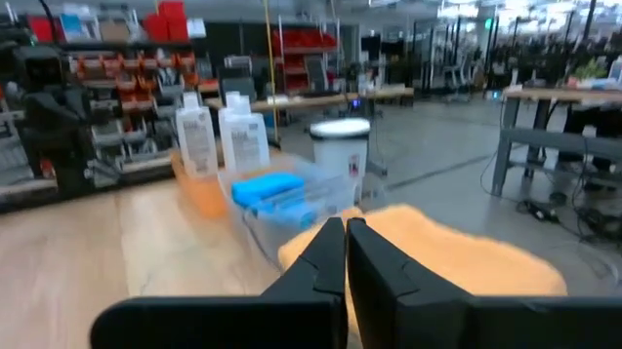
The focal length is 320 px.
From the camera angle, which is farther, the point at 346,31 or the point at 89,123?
the point at 346,31

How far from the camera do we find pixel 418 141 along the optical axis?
13.532 ft

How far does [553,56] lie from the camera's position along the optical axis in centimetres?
230.5

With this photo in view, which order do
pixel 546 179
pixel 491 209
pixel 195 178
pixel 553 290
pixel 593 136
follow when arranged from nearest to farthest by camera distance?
1. pixel 553 290
2. pixel 195 178
3. pixel 593 136
4. pixel 491 209
5. pixel 546 179

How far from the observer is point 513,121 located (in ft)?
7.652

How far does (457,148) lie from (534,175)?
3.276 ft

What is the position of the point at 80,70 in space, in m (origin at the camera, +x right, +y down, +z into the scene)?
(-1.379, -0.622, 1.893)

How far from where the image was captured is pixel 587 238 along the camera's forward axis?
190.0cm

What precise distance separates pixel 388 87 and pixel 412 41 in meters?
2.916

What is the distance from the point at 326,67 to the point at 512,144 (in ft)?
8.636

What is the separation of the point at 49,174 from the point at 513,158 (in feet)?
9.390

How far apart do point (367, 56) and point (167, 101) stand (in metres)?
3.631

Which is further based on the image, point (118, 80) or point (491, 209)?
point (491, 209)

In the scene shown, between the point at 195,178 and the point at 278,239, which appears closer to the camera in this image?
the point at 278,239

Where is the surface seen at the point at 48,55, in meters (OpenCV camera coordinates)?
(-0.383, -0.174, 0.462)

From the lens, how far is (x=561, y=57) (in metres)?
2.258

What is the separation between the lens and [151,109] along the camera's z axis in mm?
2127

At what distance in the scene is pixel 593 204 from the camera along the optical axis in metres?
2.223

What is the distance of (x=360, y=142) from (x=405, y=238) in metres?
2.048

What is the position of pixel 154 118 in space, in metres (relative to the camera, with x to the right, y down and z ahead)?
(-1.064, -0.382, 2.160)

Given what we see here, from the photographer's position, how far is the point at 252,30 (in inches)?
191.90

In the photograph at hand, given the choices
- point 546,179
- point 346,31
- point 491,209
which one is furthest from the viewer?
point 346,31

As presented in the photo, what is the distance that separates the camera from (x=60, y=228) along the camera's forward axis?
19.95 inches
